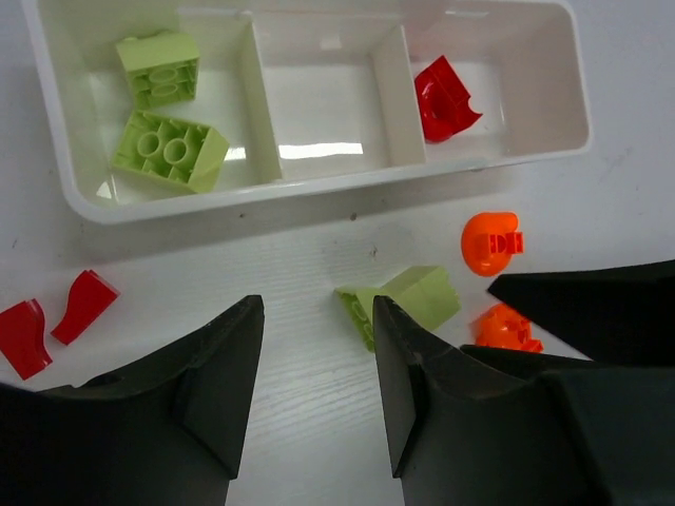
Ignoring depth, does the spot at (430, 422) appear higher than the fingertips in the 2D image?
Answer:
no
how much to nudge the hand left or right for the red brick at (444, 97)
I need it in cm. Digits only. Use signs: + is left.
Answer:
-7.5
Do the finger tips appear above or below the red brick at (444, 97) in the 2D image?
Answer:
below
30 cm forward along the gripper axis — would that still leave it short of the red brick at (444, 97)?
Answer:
no
